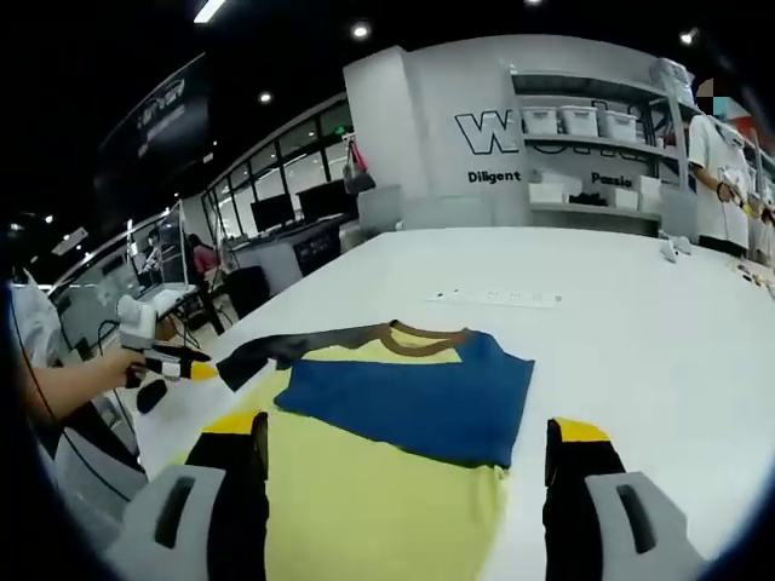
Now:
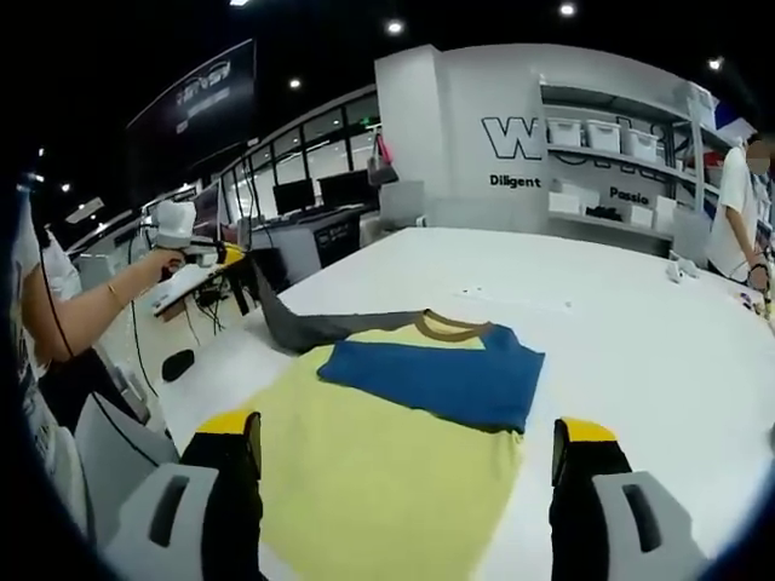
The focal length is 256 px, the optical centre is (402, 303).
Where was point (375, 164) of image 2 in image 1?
[351, 172]
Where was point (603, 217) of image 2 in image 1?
[587, 203]
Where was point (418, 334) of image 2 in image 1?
[384, 350]
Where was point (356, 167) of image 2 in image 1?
[333, 177]
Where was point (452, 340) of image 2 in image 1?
[423, 354]
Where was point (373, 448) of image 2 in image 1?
[331, 488]
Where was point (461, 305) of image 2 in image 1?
[435, 311]
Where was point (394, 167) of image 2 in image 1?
[370, 174]
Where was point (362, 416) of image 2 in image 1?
[321, 451]
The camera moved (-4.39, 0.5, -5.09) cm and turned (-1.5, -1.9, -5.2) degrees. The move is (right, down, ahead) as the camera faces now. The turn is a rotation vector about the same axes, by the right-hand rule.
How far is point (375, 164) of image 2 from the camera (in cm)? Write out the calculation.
In image 1: (351, 172)
Lens distortion: too large to triangulate
Estimated depth ≈ 237.4 cm
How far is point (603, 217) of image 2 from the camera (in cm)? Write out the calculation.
In image 1: (587, 203)
Lens distortion: too large to triangulate
Estimated depth ≈ 146.6 cm
